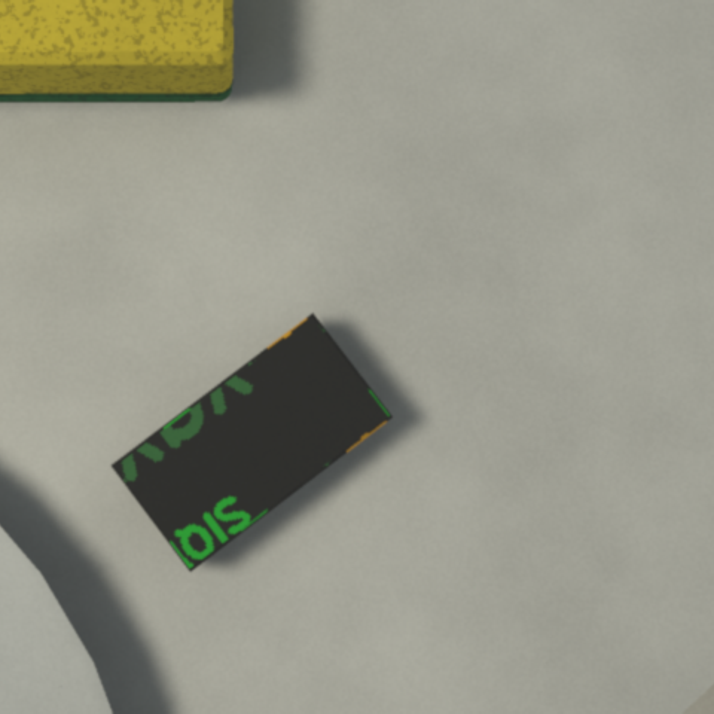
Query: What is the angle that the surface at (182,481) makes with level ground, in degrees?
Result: roughly 0 deg
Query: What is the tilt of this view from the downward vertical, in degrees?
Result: roughly 8 deg
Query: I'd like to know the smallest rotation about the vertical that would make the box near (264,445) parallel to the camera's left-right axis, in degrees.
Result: roughly 38 deg
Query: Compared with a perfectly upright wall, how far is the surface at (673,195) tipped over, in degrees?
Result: roughly 90 deg
